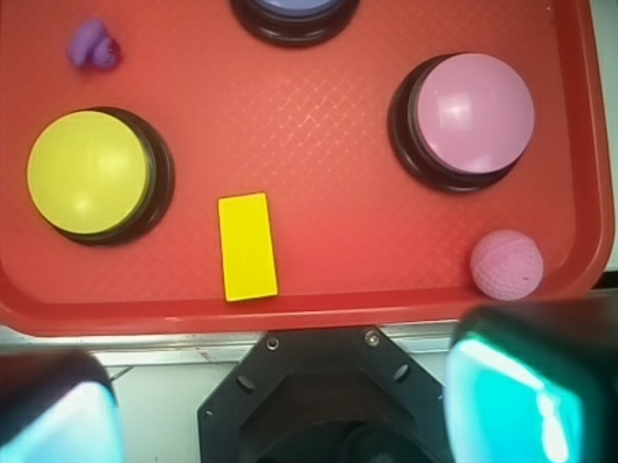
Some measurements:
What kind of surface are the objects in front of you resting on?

They are resting on a red tray with a textured surface and a raised rim.

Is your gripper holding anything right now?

No, it isn't holding anything.

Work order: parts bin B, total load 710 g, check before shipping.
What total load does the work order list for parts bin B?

710 g

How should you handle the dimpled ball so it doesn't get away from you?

Grip it around its middle so it can't roll.

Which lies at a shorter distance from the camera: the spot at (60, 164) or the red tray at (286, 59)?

The spot at (60, 164)

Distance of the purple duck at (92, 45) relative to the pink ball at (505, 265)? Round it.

0.27 m

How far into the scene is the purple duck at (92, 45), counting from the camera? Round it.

0.25 m

